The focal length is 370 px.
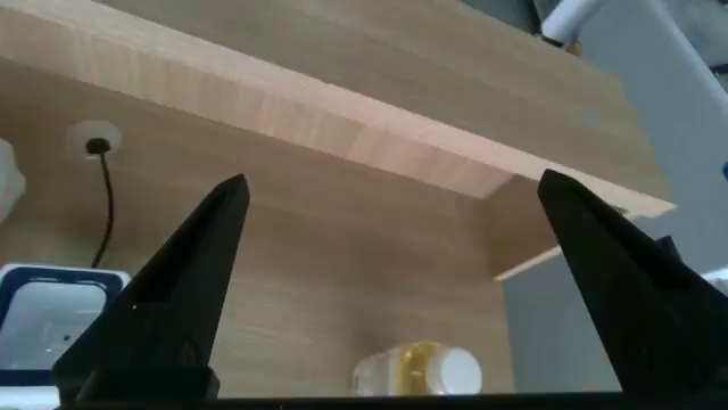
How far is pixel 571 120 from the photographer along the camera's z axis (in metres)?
0.372

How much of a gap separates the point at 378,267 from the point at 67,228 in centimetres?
35.9

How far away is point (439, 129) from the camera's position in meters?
0.297

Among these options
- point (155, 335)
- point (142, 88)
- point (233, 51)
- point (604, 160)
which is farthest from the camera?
point (142, 88)

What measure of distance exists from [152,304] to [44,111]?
509mm

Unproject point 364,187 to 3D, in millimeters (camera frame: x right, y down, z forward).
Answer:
(-1, -24, 566)

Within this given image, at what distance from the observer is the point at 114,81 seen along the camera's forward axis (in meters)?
0.457

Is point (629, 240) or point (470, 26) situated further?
point (470, 26)

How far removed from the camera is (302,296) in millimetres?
454

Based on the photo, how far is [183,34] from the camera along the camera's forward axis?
0.237 metres

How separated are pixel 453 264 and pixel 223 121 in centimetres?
38.7

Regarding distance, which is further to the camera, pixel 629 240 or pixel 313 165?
pixel 313 165

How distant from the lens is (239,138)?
516 millimetres

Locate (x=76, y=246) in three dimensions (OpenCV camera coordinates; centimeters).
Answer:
(-30.1, 4.5, 38.9)

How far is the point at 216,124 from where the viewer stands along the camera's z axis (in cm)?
50.9

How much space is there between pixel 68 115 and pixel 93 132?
0.035 m

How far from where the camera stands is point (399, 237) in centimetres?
55.0
